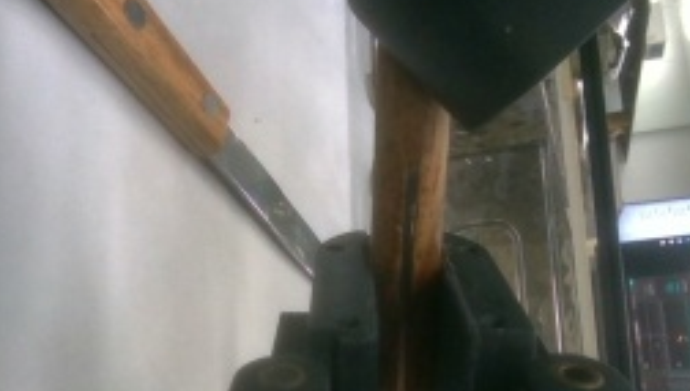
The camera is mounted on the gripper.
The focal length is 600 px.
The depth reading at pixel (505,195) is twenty-four centimetres.
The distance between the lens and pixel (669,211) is four hundred twenty-one centimetres.
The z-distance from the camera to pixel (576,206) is twenty-six centimetres.
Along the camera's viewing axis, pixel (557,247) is twenty-three centimetres out.
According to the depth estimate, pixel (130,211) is twelve centimetres from the camera.
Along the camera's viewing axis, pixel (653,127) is four hundred thirty-five centimetres out.
